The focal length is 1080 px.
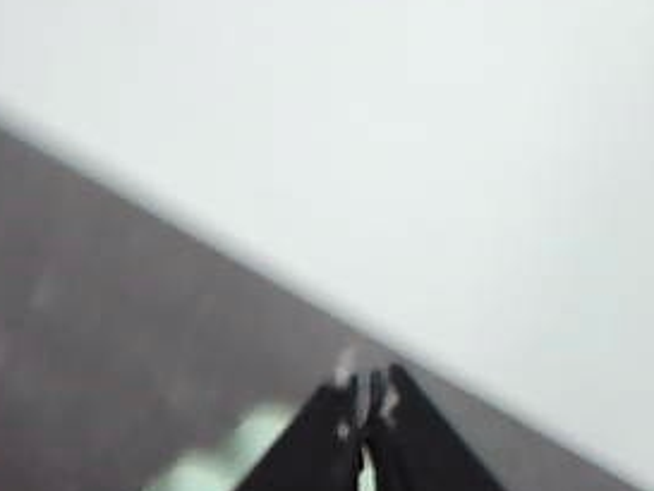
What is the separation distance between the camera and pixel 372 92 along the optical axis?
752 millimetres

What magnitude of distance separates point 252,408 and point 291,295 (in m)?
0.192

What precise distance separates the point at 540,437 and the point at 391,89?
0.309 meters

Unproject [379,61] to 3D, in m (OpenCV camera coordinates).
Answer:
(0.036, -0.128, 0.744)

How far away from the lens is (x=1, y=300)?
1.734ft

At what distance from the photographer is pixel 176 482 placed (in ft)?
1.123

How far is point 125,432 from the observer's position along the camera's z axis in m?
0.504

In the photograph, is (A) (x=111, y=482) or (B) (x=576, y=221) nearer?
(A) (x=111, y=482)

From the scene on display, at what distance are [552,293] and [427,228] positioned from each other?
0.119 metres

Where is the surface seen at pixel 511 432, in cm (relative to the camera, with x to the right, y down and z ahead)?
(13.9, 14.0, 83.2)

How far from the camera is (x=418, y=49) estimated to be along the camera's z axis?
745 millimetres

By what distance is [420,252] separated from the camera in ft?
2.660

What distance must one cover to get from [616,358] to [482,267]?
148 millimetres

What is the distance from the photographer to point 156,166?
750 mm

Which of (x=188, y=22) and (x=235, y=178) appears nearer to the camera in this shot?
(x=188, y=22)

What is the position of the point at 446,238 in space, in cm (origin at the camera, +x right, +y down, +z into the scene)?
(8.9, -0.5, 81.0)

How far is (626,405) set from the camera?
2.957 ft

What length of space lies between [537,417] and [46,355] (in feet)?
1.598

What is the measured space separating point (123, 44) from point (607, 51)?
34.0 centimetres

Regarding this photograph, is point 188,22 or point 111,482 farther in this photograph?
point 188,22

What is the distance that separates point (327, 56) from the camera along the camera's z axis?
737 mm

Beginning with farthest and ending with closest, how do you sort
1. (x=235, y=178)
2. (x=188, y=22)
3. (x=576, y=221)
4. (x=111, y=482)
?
1. (x=576, y=221)
2. (x=235, y=178)
3. (x=188, y=22)
4. (x=111, y=482)

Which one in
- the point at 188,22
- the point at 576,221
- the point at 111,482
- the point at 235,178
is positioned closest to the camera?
the point at 111,482
